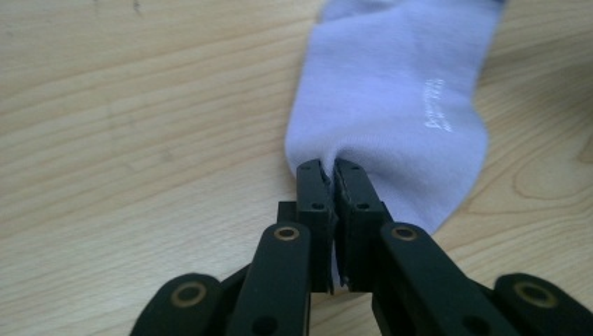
Q1. Estimate how far the surface at x=178, y=151 lies from the pale lilac knitted sock seen at x=390, y=90 in the physical scene. Measure in cm. Use a full sentence.
A1. The distance of the pale lilac knitted sock seen at x=390, y=90 from the surface at x=178, y=151 is about 10.3cm.

Q2. Which one is less deep in the scene, the surface at x=309, y=207 or the pale lilac knitted sock seen at x=390, y=90? Use a full sentence.
A2. Of the pale lilac knitted sock seen at x=390, y=90 and the surface at x=309, y=207, the one nearer the lens is the surface at x=309, y=207.

Q3. From the surface at x=252, y=182, how far is the surface at x=309, y=207? Measure in cm. Use a full sentence.
A3. The surface at x=309, y=207 lies at a distance from the surface at x=252, y=182 of about 5.9cm.

Q4. Which is at less depth: the surface at x=326, y=93 or the surface at x=431, y=177? Use a full sentence.
A4. Of the two, the surface at x=326, y=93 and the surface at x=431, y=177, the one nearest the camera is the surface at x=431, y=177.

Q5. Which one is closer up, the surface at x=178, y=151 or the surface at x=265, y=63? Use a full sentence.
A5. Between the surface at x=178, y=151 and the surface at x=265, y=63, the lens is nearest to the surface at x=178, y=151.

Q6. Need depth of the surface at x=252, y=182 from the camera. Measure in cm. Use a full sentence.
A6. The camera is separated from the surface at x=252, y=182 by 13.3cm.

Q7. How far into the scene is the surface at x=91, y=58, counting from the camera? Measure in cm. Use a full sentence.
A7. The distance from the camera to the surface at x=91, y=58 is 15.4cm.

